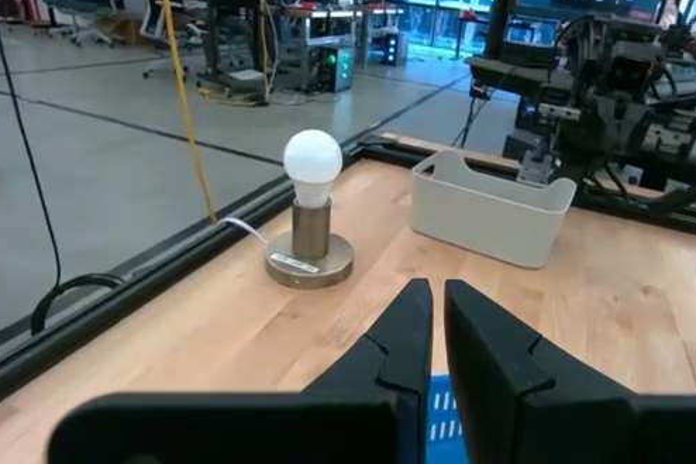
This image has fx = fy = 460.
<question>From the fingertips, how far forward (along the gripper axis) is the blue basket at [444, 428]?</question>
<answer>Depth-wise, along the approach, the blue basket at [444, 428] lies in front of the fingers by 6.3 inches.</answer>
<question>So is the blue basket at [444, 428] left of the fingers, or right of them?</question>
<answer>Relative to the end effector, the blue basket at [444, 428] falls on the right.</answer>
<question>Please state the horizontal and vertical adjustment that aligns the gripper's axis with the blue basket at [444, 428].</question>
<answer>To center the blue basket at [444, 428] on the tool axis, the gripper moves 1.0 inches right and 7.9 inches down.</answer>
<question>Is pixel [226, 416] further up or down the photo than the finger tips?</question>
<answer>In the photo, pixel [226, 416] appears further down.</answer>
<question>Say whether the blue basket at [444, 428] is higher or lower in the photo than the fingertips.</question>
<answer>The blue basket at [444, 428] is lower in the photo.</answer>
